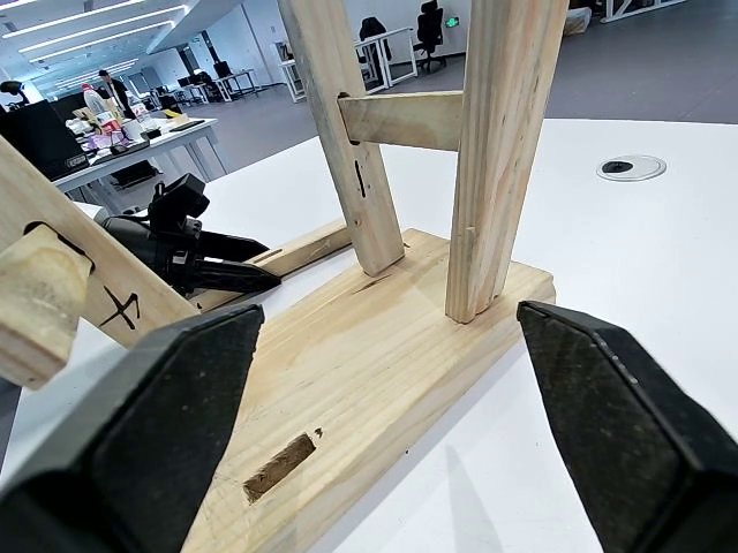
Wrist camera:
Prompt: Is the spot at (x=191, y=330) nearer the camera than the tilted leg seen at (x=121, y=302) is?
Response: Yes.

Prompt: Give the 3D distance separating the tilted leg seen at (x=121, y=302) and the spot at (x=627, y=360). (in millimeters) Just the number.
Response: 232

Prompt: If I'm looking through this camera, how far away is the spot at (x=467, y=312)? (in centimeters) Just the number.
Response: 19.1

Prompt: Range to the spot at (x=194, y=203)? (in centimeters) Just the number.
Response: 34.2

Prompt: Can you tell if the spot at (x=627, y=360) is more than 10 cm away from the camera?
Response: No.

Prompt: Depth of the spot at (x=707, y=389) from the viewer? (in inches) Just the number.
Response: 6.3

